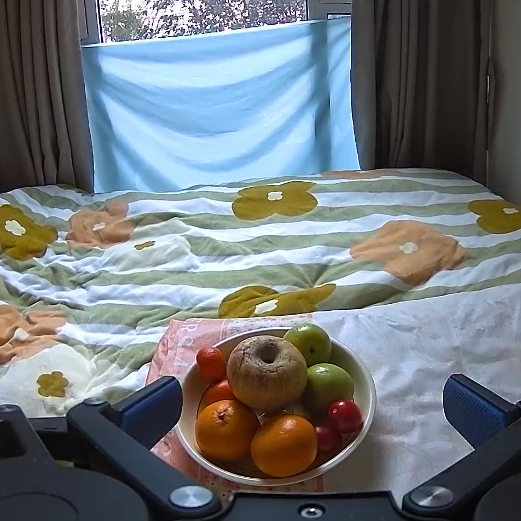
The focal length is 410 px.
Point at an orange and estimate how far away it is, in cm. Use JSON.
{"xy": [285, 443], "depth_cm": 31.1}
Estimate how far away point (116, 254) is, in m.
1.053
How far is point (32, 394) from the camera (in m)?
0.612
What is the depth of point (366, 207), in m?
1.190
